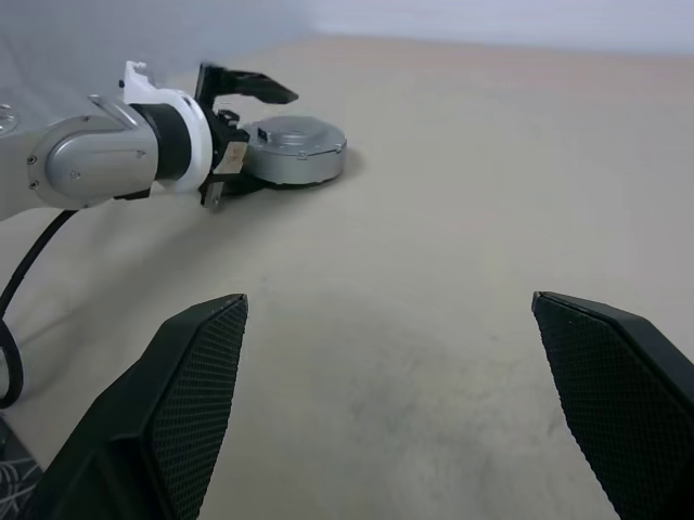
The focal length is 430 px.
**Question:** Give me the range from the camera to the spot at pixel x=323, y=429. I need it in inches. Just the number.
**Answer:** 7.0

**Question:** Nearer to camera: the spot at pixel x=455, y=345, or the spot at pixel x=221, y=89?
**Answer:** spot at pixel x=455, y=345

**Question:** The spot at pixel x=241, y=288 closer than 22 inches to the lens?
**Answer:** Yes.

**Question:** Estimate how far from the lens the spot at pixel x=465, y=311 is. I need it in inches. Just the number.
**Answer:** 8.6

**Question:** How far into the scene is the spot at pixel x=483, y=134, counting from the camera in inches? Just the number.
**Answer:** 15.2

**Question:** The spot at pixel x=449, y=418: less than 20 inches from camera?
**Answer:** Yes.

